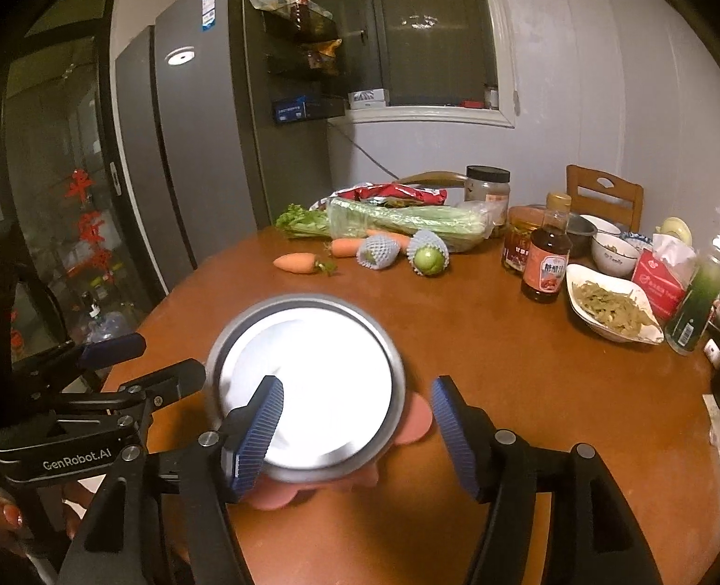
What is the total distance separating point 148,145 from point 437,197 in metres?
1.300

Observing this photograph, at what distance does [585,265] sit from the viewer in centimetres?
43.1

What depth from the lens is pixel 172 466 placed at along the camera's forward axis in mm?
60

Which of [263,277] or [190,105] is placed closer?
[263,277]

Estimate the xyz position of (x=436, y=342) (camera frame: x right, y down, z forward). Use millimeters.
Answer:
(86, 56, 311)

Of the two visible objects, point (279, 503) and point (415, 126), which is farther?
point (415, 126)

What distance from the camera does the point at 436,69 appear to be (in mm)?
1051

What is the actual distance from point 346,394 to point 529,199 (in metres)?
1.439

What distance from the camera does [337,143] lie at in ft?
4.459

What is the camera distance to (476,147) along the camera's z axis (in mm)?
1172

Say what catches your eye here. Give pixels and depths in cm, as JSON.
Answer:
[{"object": "sauce bottle", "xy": [547, 257], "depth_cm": 31.5}, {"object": "plate", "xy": [318, 383], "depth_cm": 17.3}]

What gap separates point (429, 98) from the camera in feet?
3.745

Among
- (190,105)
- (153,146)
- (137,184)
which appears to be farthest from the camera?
(137,184)

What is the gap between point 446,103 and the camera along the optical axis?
3.705 feet

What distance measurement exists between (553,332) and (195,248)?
136.0 cm

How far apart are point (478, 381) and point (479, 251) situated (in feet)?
0.989

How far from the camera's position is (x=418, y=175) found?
1.284 m

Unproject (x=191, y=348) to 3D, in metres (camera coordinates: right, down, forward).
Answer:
(-0.221, 0.072, 0.325)
